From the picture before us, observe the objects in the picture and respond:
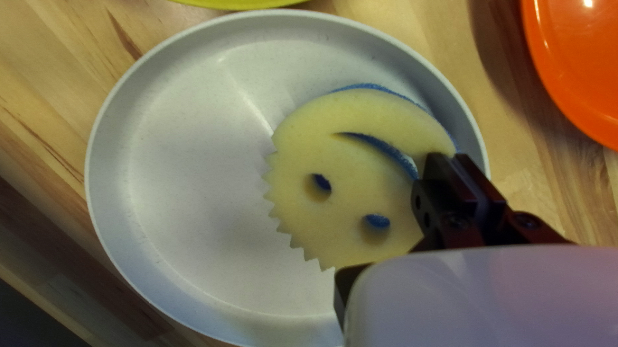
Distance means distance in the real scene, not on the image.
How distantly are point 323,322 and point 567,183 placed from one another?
207 mm

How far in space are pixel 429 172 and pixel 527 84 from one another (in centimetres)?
10.5

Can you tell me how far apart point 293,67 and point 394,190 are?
0.299 feet

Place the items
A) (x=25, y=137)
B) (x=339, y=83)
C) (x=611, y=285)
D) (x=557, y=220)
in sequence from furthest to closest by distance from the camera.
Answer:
(x=557, y=220) → (x=25, y=137) → (x=339, y=83) → (x=611, y=285)

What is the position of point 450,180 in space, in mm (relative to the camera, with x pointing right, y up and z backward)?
(53, 0, -127)

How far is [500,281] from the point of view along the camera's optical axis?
0.232ft

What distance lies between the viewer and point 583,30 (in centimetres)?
18.3

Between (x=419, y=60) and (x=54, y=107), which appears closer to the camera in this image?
(x=419, y=60)

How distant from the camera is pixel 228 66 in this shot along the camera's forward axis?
195 millimetres

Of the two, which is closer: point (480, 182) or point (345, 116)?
point (480, 182)

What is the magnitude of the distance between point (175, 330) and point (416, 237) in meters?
0.244

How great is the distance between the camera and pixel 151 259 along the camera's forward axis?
0.258m

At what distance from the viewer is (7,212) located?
248 mm

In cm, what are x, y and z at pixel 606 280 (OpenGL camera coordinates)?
(6.1, -2.1, -7.0)

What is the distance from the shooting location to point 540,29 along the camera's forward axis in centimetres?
16.5

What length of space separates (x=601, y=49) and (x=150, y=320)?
37.3 cm

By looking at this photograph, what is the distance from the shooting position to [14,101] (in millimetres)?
210

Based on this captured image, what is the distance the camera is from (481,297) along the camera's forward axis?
68 millimetres

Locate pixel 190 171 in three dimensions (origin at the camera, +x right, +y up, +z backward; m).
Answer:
(-0.078, 0.006, -0.227)

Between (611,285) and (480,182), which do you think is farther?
(480,182)

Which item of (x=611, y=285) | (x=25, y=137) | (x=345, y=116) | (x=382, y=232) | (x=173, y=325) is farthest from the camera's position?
(x=173, y=325)

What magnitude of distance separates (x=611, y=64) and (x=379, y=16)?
5.23 inches

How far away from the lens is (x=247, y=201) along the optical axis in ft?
0.777
